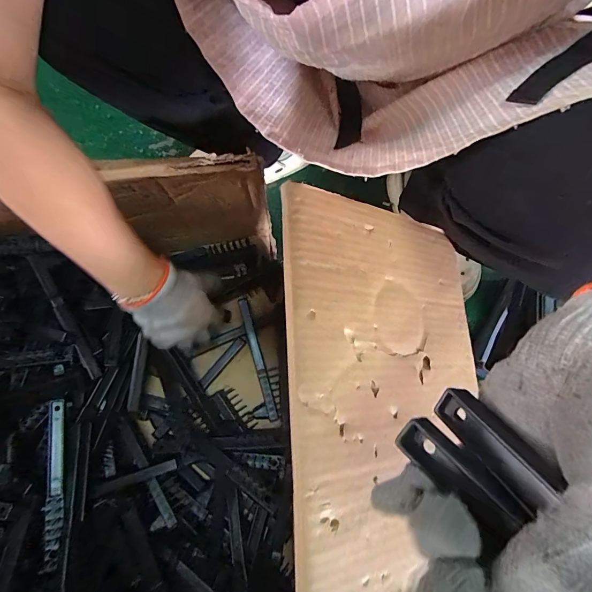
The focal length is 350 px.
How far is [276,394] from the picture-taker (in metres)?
0.512

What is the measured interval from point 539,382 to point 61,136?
35.0cm

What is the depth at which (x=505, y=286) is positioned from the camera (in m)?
0.547

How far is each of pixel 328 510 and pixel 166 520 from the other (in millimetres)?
291

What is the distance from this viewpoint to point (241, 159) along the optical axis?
321 mm

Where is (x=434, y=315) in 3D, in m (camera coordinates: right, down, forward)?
(0.142, 0.019, 0.357)

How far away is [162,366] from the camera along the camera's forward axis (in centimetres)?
49.1

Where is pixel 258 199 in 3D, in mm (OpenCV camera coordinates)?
(-46, -118, 424)

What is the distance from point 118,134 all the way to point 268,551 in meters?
0.705

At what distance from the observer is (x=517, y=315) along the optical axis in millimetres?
470

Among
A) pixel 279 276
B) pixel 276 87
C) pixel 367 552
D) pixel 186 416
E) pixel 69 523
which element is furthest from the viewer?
pixel 279 276

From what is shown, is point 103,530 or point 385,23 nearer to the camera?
point 385,23

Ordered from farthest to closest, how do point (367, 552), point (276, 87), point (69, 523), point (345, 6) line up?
point (69, 523), point (276, 87), point (367, 552), point (345, 6)

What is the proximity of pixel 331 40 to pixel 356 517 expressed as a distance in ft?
0.997

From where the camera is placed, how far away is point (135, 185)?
0.387 metres

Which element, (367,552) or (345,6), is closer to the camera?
(345,6)

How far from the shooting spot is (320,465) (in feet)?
0.808

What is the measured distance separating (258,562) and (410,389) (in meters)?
0.311

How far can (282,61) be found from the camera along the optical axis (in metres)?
0.304

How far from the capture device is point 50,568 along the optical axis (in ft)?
1.247

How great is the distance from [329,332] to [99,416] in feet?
1.166

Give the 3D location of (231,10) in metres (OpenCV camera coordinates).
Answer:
(-0.048, -0.213, 0.260)

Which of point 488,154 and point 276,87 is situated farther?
point 276,87
